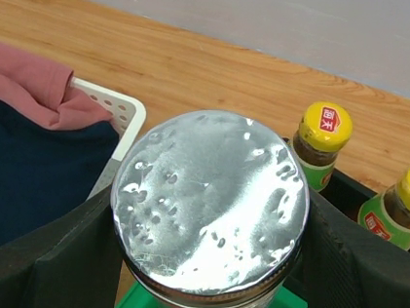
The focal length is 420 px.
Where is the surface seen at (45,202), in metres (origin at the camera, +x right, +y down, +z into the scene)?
(-0.135, 0.041, 0.366)

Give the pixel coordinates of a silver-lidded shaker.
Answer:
[208,186]

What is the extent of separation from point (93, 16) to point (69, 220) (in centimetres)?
50.4

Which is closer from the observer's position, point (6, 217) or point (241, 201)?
point (241, 201)

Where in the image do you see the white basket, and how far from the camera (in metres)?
[131,108], 0.393 metres

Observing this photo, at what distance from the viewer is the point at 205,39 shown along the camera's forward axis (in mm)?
555

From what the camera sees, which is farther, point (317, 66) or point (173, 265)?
point (317, 66)

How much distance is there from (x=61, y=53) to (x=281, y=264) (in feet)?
1.59

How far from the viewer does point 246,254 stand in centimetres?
10.8

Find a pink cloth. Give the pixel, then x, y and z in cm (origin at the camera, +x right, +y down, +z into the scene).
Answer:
(5,69), at (-18.6, -7.9, 39.7)

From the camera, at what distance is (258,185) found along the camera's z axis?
0.12 metres

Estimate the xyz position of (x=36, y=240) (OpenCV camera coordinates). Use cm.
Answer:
(-3.8, 2.0, 9.8)

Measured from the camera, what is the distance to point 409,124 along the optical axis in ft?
1.67

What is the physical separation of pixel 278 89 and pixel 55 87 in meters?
0.27

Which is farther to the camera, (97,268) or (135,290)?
(135,290)

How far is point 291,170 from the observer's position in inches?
4.73

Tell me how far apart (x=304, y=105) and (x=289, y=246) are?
1.393 ft

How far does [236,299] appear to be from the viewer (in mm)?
109

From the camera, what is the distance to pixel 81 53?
0.53 metres

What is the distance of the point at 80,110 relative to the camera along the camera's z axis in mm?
394
